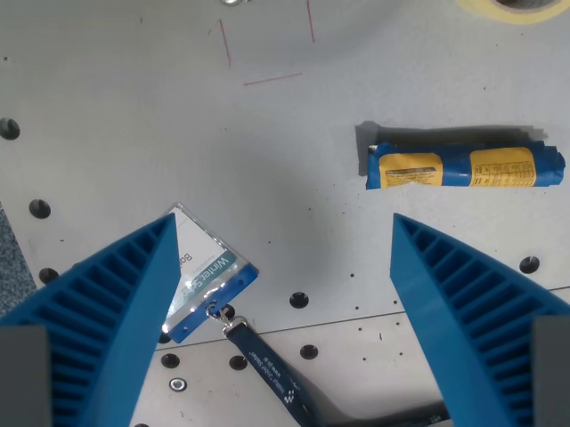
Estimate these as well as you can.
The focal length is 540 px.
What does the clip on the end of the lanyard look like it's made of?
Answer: It looks like it's made of shiny metal.
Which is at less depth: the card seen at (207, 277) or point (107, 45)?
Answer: point (107, 45)
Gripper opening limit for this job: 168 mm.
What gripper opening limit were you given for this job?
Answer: The gripper opening limit is 168 mm.
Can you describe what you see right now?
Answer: I'm looking down past two blue ribbed gripper fingers at a grey table with holes, where there is a name badge on a dark lanyard, a blue and yellow wrapped packet and part of a roll of tape.
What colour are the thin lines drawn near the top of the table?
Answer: Red.
